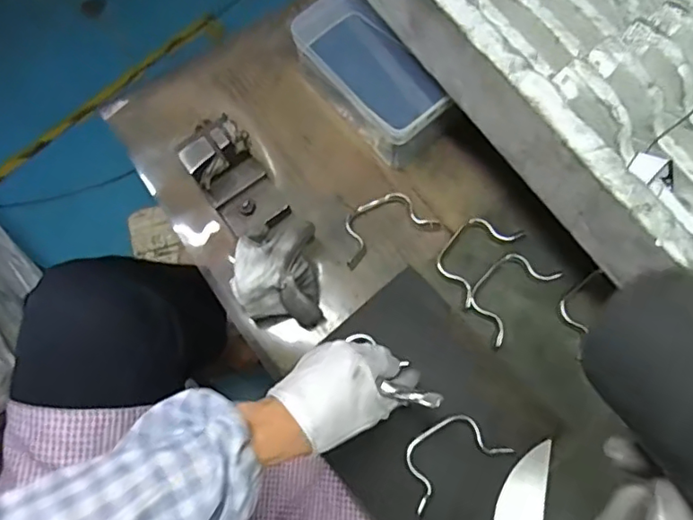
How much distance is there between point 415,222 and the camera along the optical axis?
576mm

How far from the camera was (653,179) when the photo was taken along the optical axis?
42.8 centimetres

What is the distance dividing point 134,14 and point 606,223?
1763mm

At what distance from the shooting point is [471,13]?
1.462ft

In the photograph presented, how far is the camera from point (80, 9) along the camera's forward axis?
5.672 feet

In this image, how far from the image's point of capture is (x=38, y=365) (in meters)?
0.453

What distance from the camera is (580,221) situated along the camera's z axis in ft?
1.461

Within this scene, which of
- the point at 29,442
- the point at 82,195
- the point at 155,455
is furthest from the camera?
the point at 82,195

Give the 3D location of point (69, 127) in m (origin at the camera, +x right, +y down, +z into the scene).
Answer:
(-0.771, -0.368, 1.575)

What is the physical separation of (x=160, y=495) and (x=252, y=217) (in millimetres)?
278

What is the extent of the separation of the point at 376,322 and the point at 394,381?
105 millimetres

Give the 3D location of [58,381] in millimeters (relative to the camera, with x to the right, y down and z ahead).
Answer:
(-233, 98, 457)

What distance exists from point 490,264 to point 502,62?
0.695 feet

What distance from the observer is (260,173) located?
22.69 inches

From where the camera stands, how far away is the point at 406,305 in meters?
0.551

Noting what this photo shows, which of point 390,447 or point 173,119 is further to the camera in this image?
point 173,119

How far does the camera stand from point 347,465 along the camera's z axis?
0.488m

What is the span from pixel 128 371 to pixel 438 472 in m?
0.286

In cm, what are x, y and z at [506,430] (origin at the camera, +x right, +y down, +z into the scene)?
(14.4, 15.4, 51.1)

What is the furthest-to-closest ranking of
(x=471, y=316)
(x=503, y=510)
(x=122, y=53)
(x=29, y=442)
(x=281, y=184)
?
(x=122, y=53)
(x=281, y=184)
(x=471, y=316)
(x=503, y=510)
(x=29, y=442)

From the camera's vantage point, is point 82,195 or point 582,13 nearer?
point 582,13

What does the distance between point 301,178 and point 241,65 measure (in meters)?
0.164
